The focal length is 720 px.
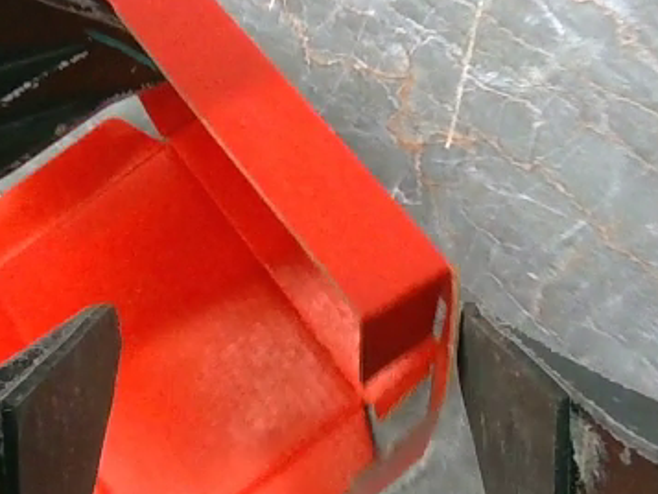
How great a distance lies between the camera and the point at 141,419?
22.4 centimetres

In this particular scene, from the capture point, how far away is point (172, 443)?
220mm

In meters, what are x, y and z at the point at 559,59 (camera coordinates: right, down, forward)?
(0.080, -0.065, 0.252)

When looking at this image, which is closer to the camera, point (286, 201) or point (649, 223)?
point (286, 201)

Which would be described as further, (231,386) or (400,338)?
(231,386)

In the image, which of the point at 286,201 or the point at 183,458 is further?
the point at 183,458

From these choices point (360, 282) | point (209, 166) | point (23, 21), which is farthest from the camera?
point (209, 166)

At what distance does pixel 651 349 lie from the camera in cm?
22.0

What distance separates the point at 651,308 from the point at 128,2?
0.575 feet

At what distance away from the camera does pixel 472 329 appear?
0.141m

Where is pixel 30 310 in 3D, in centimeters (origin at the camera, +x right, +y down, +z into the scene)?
(-10.3, 2.2, 24.3)

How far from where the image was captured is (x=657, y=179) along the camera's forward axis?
235 millimetres

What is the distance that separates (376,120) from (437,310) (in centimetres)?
10.9

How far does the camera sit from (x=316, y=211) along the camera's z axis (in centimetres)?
15.4

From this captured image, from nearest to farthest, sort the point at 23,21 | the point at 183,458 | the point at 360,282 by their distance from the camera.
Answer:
the point at 360,282 < the point at 23,21 < the point at 183,458

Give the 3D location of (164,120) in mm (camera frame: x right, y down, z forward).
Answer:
(-57, -44, 248)

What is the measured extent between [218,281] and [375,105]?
8.3 cm

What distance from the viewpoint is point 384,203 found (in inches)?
6.11

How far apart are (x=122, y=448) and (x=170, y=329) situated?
0.040 m

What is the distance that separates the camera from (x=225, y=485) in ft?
0.703

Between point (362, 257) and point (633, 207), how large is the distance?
0.407ft

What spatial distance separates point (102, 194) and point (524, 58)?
0.156m

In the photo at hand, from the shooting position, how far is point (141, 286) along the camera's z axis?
0.783ft
